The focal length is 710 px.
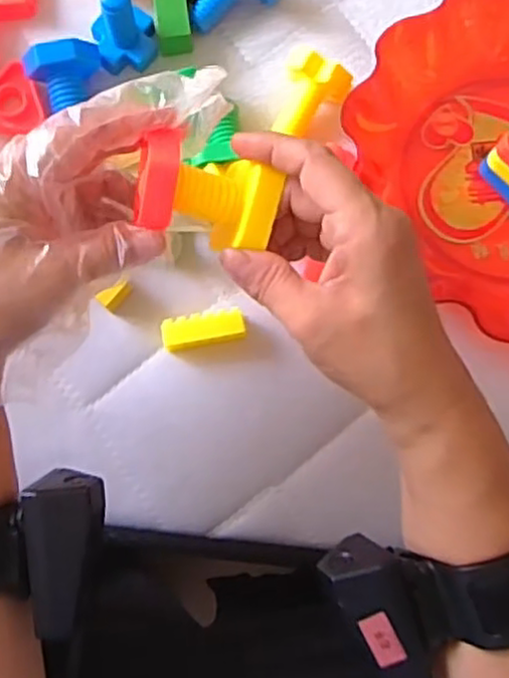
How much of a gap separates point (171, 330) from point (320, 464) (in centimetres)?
11.6

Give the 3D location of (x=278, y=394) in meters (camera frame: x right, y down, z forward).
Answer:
(0.013, 0.032, 0.422)

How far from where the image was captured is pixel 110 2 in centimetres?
39.9

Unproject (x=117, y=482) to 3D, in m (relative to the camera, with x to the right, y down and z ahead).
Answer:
(-0.081, 0.084, 0.413)

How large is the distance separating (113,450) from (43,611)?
0.395 ft

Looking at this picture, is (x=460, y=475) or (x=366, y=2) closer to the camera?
(x=460, y=475)

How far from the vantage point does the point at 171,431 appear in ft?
1.369

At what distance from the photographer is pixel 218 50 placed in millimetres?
453

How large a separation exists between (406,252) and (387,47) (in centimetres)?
19.7

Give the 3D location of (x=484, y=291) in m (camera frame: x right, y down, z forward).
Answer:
(0.134, -0.028, 0.430)

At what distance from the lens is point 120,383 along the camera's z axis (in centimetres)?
42.1

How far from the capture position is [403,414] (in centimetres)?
28.9

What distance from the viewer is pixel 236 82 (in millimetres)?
454

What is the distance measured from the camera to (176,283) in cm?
42.7

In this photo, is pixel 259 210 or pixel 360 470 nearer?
pixel 259 210

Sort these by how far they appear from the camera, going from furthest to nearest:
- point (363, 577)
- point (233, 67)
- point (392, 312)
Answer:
point (233, 67), point (363, 577), point (392, 312)

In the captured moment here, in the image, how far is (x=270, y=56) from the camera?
17.93 inches

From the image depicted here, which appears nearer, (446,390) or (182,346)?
(446,390)

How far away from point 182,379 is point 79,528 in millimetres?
133

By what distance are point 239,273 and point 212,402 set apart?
0.446 feet

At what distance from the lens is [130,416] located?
1.364 feet

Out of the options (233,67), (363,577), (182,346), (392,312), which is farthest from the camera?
(233,67)

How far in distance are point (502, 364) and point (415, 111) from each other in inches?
6.40
